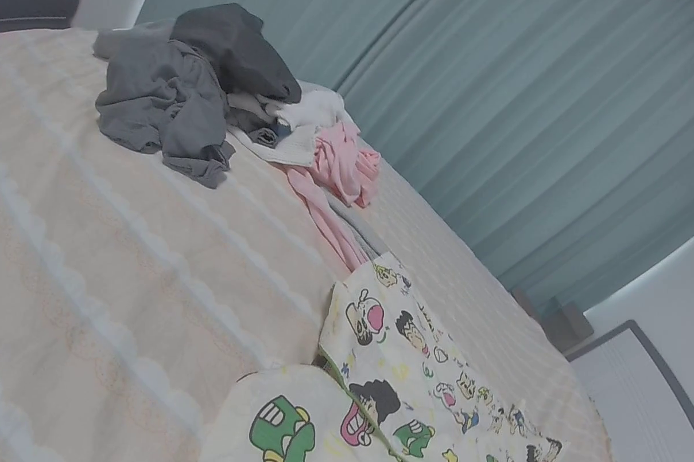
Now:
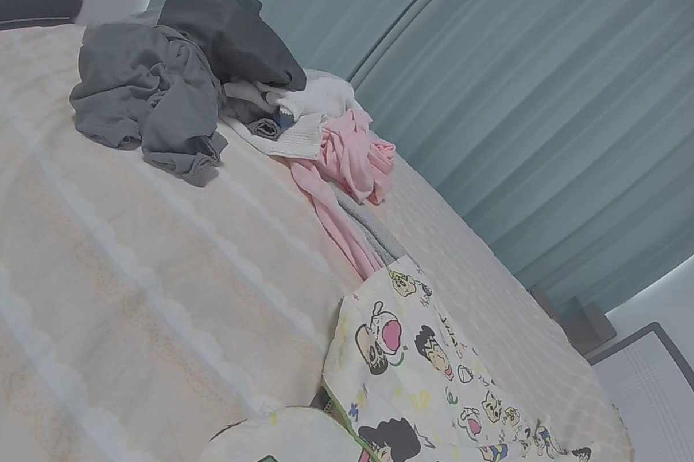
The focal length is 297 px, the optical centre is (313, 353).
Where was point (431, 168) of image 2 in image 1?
[418, 170]
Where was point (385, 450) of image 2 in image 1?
[371, 403]
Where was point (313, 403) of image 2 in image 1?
[313, 363]
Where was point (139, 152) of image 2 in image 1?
[159, 156]
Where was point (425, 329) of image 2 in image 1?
[404, 314]
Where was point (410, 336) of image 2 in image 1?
[392, 319]
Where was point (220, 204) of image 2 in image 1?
[230, 204]
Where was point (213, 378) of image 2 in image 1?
[234, 340]
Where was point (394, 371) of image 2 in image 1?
[378, 346]
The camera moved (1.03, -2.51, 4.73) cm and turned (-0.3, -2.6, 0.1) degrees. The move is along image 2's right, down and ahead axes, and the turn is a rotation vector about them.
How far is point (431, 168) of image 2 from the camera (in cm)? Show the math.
Same point in image 1: (418, 170)
Lens distortion: too large to triangulate
Depth ≈ 119.0 cm
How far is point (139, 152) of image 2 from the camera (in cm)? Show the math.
Same point in image 1: (159, 156)
Lens distortion: too large to triangulate
Depth ≈ 22.8 cm
